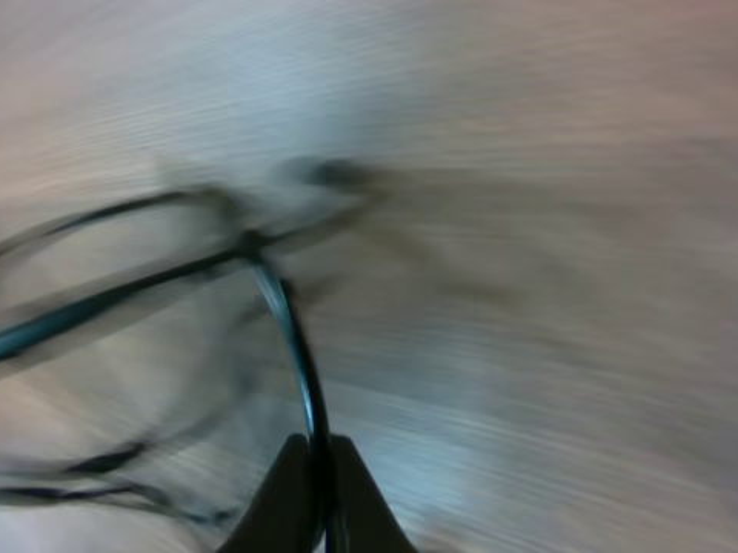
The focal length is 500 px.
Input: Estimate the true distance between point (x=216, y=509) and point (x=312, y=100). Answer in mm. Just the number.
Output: 203
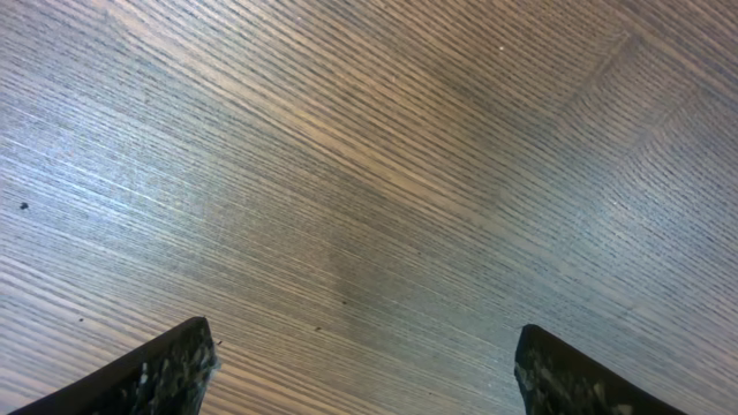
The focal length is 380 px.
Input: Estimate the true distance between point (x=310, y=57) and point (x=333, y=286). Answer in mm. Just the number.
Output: 106
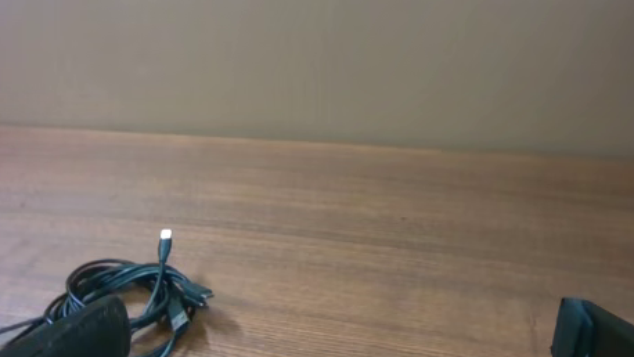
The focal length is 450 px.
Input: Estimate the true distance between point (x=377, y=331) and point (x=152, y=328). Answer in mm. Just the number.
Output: 171
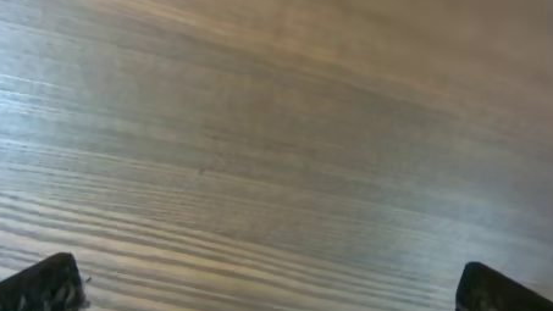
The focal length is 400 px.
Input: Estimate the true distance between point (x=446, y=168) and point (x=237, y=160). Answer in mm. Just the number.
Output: 156
